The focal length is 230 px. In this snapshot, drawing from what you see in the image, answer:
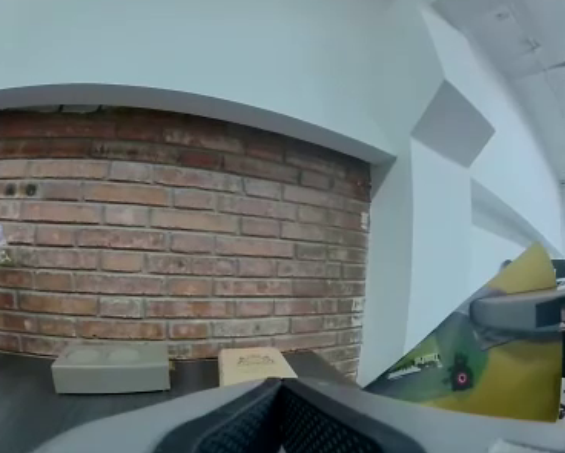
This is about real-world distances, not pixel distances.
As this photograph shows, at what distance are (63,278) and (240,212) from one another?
51.1cm

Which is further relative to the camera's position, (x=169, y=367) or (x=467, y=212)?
(x=467, y=212)

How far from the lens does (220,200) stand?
0.639 meters

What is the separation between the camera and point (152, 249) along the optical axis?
1.813ft

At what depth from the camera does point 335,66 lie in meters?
0.685

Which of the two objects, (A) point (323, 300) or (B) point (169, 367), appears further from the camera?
(A) point (323, 300)

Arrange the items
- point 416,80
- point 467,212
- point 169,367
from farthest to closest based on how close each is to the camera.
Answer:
point 467,212
point 416,80
point 169,367

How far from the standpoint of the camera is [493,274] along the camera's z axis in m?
1.335

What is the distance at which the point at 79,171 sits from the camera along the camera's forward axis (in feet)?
1.631

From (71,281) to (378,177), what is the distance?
3.322 ft

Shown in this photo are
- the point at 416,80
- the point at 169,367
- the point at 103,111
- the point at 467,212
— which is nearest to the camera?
the point at 169,367

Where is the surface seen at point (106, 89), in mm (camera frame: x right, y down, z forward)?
(-406, -341, 445)

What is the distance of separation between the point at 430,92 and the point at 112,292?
1.078 m

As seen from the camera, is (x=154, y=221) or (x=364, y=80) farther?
(x=364, y=80)

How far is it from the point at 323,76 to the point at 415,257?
61.4 centimetres

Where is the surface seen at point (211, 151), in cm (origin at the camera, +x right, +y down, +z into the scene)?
(-20.0, -21.7, 64.4)

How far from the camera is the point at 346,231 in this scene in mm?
796

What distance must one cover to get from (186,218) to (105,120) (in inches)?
14.49

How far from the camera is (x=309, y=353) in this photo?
65.7 cm

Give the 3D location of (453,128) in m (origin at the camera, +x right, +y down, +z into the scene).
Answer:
(0.599, -0.368, 0.711)

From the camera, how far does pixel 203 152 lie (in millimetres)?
635

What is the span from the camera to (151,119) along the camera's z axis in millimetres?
586

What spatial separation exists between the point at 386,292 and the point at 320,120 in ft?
1.884
